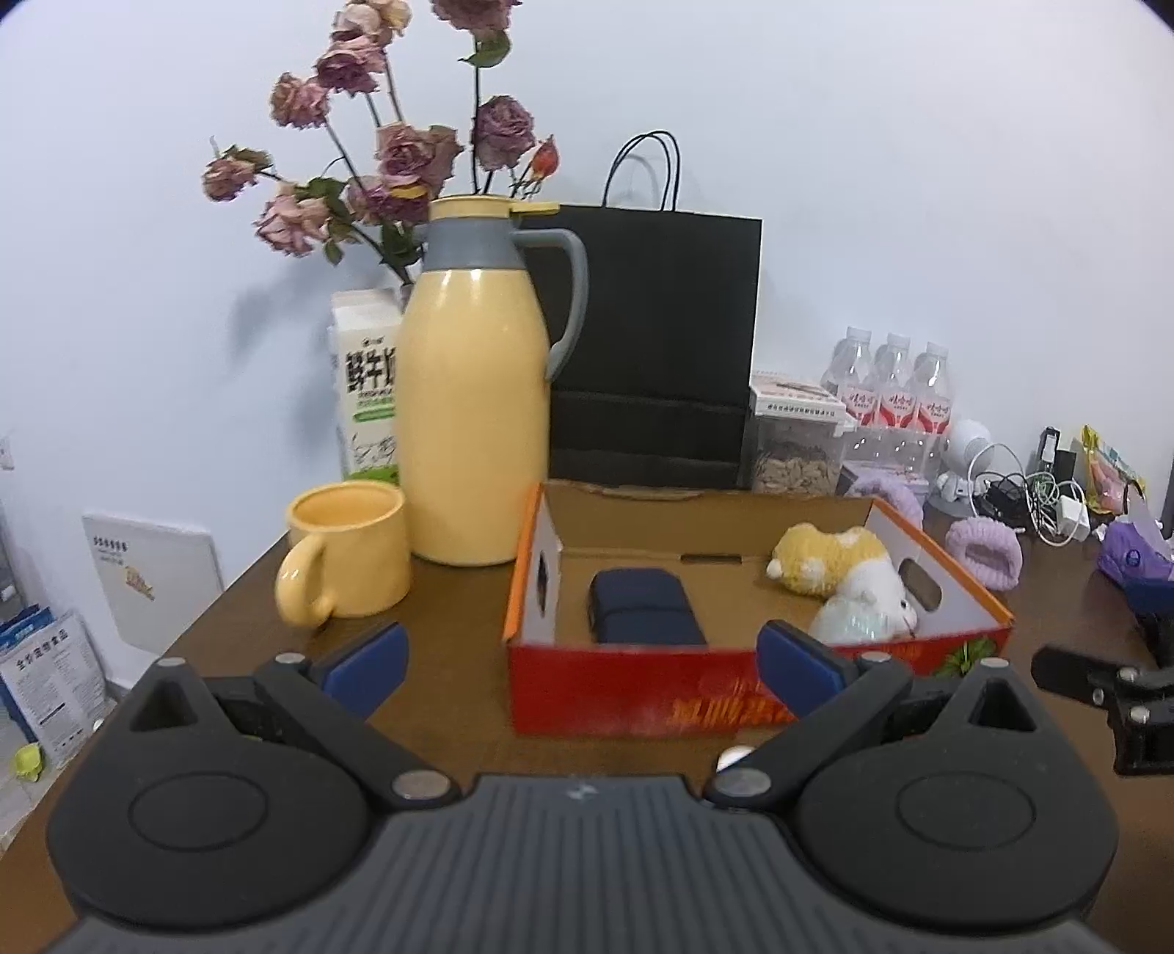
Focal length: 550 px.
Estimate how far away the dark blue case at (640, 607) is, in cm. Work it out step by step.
Actual span ≈ 7.2 cm
Edge pixels: (589, 607), (691, 607)
Apparent span = 691 − 589 = 102 px
Distance from the camera = focal length × actual span / apparent span = 550 × 7.2 / 102 = 38.8 cm
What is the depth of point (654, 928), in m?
0.038
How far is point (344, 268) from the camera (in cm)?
63.5
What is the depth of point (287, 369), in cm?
68.5
